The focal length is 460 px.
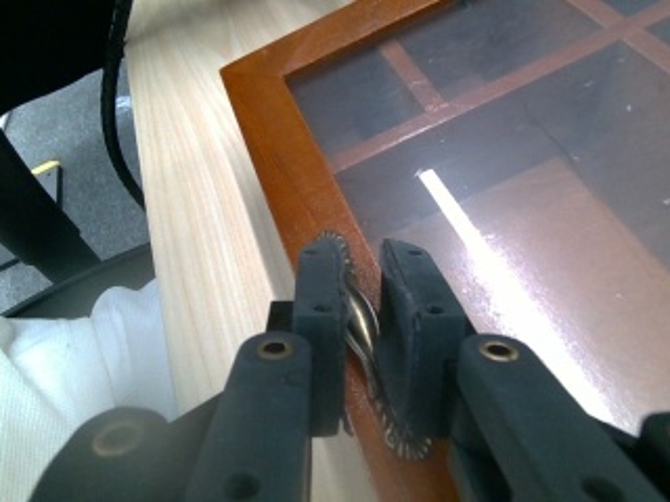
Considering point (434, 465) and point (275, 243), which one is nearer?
point (434, 465)

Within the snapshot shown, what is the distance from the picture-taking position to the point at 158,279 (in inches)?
8.56

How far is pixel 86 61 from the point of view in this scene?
1172 mm

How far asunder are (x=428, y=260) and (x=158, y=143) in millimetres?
222

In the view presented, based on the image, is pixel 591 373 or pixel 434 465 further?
pixel 591 373

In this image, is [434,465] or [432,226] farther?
[432,226]

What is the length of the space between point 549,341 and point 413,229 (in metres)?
0.060

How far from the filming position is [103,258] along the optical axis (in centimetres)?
118.3

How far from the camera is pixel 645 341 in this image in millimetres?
144

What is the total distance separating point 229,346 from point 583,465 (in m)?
0.156

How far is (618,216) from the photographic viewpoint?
16.5 centimetres

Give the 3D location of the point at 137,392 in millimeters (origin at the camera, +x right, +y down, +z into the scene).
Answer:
(-124, 88, 279)

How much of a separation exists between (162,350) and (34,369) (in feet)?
0.280

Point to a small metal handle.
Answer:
(359, 314)

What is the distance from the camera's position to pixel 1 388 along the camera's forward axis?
0.258 meters

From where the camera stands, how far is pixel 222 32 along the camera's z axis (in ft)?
1.012

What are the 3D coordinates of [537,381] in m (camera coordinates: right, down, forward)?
(0.028, 0.018, 0.065)

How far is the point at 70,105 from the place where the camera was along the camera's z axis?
1.591 meters
